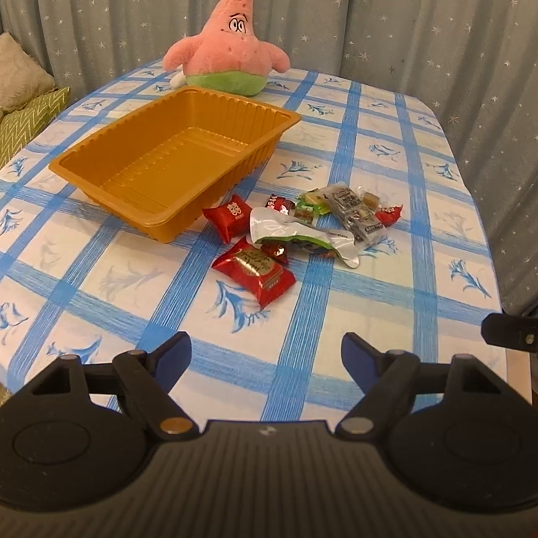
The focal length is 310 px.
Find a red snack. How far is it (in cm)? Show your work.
Position in the image: (244, 264)
Edge pixels: (228, 251), (282, 294)
Size in pixels = √((282 - 228)² + (294 - 251)²) = 69 px
Physical size ≈ 6.2 cm
Distance = focal length × physical size / size in pixels = 310 × 6.2 / 69 = 27.9 cm
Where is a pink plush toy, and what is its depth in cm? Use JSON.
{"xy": [226, 58], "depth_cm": 45.3}
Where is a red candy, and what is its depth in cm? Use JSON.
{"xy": [389, 215], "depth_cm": 33.7}
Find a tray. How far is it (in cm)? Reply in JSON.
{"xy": [162, 163], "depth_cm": 40.5}
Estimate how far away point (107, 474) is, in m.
0.041
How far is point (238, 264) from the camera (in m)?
0.271
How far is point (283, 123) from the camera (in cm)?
36.9
